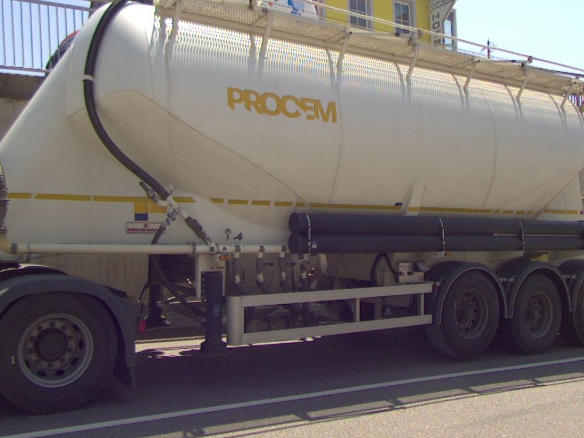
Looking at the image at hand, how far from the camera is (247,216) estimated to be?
608cm

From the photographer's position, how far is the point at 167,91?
17.7 feet

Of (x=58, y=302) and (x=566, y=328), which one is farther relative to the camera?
(x=566, y=328)

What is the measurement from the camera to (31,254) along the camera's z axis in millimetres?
5336

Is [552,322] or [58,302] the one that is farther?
[552,322]

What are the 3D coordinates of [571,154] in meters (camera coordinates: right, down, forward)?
(3.90, -0.87, 8.29)

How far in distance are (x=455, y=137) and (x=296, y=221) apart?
89.8 inches

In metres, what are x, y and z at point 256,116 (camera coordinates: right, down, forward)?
(-0.35, -0.95, 5.68)

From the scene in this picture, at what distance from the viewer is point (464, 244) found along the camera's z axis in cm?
722

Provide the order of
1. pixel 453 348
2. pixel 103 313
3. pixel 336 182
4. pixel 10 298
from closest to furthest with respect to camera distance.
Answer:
1. pixel 10 298
2. pixel 103 313
3. pixel 336 182
4. pixel 453 348

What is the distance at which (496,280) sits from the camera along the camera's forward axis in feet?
24.4

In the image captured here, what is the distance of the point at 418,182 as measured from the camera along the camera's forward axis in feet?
22.7

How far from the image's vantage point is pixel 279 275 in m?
6.18

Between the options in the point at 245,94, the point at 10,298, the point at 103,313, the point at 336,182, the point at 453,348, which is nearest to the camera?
the point at 10,298

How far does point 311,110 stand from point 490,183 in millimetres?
2881

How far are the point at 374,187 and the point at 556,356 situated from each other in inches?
128

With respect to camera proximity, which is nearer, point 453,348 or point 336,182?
point 336,182

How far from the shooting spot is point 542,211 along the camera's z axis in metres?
8.41

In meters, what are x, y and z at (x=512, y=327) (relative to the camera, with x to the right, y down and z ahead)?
(2.85, 1.35, 7.59)

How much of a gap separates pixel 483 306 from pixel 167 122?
4.57 m

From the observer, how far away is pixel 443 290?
23.2ft

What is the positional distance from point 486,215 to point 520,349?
71.9 inches

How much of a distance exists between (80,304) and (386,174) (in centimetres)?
352
